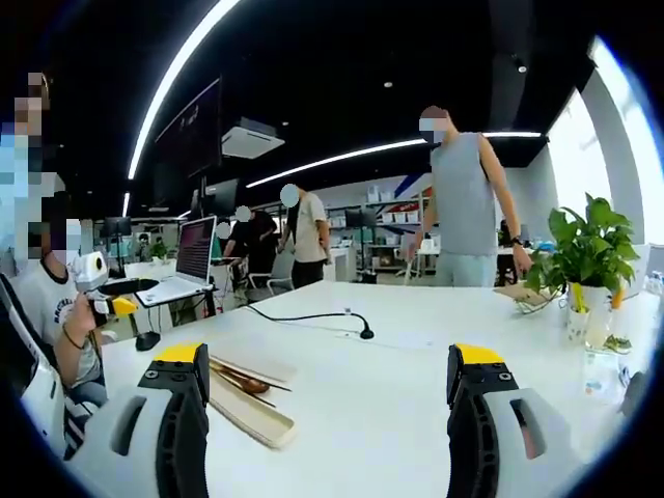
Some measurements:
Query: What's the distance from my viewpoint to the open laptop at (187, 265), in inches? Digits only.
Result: 29.7
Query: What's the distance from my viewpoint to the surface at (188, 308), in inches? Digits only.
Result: 78.7
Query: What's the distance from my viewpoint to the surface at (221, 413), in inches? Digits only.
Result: 9.6
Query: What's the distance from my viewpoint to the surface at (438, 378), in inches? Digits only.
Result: 12.6
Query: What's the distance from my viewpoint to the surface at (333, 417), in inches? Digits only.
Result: 10.2
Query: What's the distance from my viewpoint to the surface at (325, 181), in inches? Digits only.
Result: 228.7
